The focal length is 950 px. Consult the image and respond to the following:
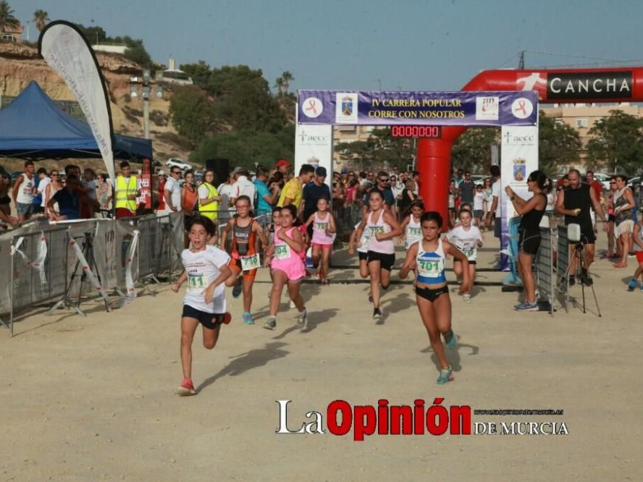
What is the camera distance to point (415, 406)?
24.0 feet

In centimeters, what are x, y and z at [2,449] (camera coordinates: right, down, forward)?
(-211, 138, 631)

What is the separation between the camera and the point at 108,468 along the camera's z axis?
5893 mm

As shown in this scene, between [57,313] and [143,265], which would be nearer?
[57,313]

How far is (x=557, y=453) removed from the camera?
6221mm

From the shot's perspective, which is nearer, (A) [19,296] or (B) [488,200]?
(A) [19,296]

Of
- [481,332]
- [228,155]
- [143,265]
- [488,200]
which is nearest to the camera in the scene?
[481,332]

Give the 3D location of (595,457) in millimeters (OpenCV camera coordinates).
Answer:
(1763, 1391, 6143)

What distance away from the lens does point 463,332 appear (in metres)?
11.0

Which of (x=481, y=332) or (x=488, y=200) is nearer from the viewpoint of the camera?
(x=481, y=332)

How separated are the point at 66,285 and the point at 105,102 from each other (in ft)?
9.82

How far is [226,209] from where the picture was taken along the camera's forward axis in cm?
1885

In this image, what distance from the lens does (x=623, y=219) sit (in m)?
17.6

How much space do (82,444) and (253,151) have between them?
7283 cm

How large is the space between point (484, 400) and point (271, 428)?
1.86m

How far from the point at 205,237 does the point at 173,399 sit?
1375 millimetres

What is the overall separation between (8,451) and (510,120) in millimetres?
12568

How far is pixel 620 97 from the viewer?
2046cm

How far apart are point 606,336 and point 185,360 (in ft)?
17.1

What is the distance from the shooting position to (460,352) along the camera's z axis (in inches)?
384

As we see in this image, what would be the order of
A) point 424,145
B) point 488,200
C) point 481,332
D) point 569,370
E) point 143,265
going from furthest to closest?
point 488,200
point 424,145
point 143,265
point 481,332
point 569,370

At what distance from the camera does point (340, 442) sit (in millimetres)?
6508

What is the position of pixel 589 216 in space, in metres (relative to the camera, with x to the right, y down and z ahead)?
(4.09, -0.37, 14.57)
